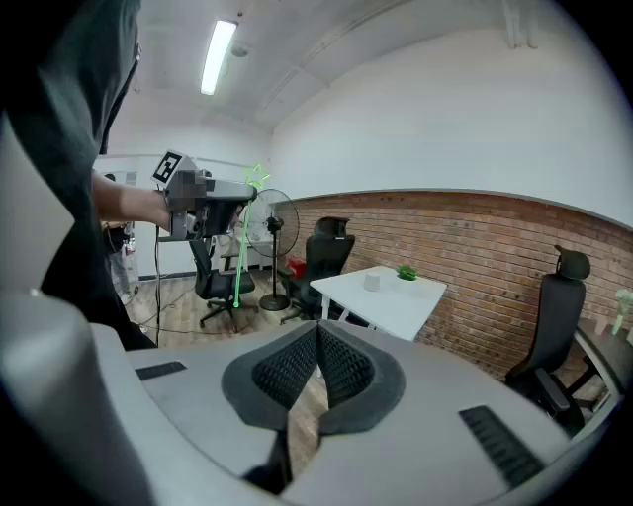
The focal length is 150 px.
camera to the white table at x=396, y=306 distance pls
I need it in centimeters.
Roughly 64.0 cm from the viewpoint.
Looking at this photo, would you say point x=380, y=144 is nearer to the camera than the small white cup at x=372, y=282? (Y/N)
N
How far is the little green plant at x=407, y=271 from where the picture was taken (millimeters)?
It's roughly 749 mm from the lens.
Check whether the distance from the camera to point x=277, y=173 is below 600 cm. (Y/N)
Y
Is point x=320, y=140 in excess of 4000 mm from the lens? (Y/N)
N
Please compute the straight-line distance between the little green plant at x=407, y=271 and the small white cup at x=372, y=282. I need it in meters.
Close to 0.209 m.
